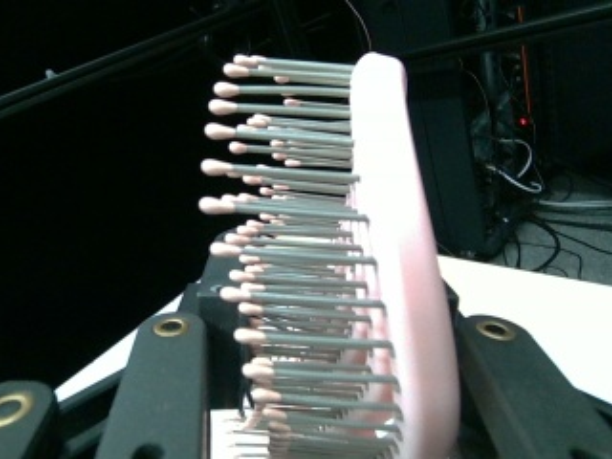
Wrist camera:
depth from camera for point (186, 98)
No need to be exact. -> It's about 1.08 meters away.
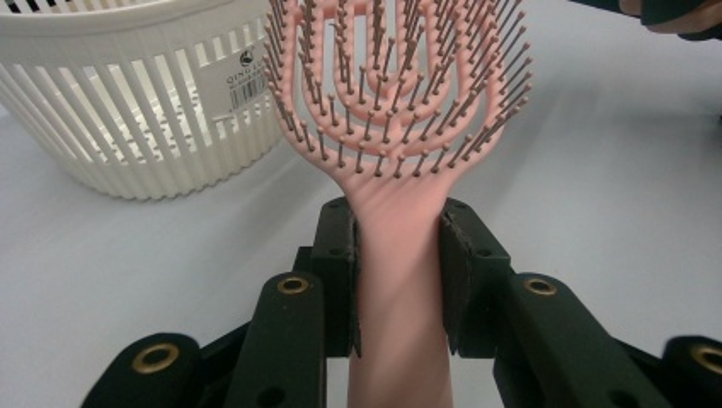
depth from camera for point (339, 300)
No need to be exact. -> It's about 0.08 meters away.
